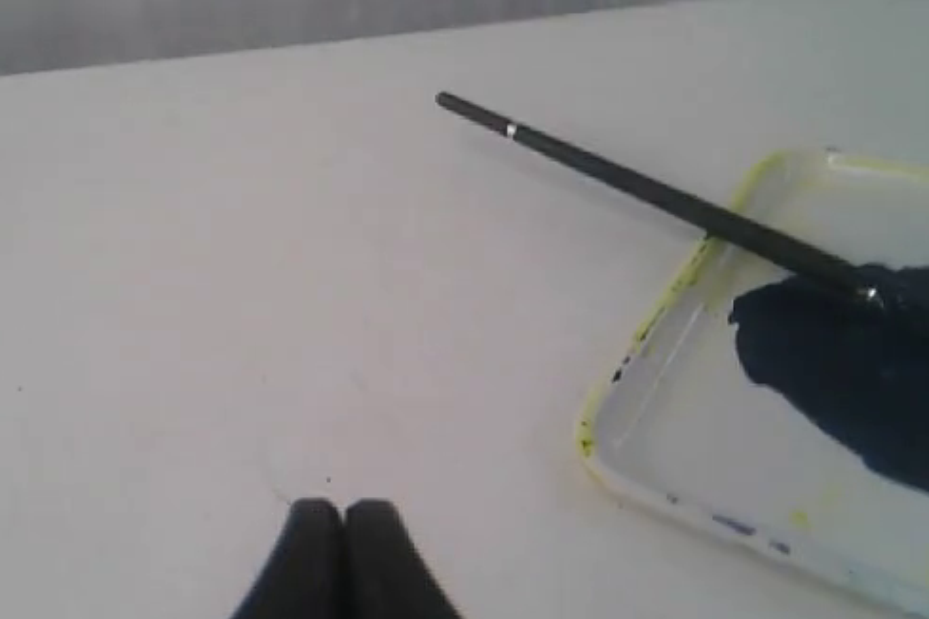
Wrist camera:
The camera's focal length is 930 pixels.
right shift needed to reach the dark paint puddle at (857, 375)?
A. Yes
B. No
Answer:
A
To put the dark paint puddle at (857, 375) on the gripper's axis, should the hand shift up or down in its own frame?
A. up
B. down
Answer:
B
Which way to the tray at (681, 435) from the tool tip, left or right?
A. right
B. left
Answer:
A
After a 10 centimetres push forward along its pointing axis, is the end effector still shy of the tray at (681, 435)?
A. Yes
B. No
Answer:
A
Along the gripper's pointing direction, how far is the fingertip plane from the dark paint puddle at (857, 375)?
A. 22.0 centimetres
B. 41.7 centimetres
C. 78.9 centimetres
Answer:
A
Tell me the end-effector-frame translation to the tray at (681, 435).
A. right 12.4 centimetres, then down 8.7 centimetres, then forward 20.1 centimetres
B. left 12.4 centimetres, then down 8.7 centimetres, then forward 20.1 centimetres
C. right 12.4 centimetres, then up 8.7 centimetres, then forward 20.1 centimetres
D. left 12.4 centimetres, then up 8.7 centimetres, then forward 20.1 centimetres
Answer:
A
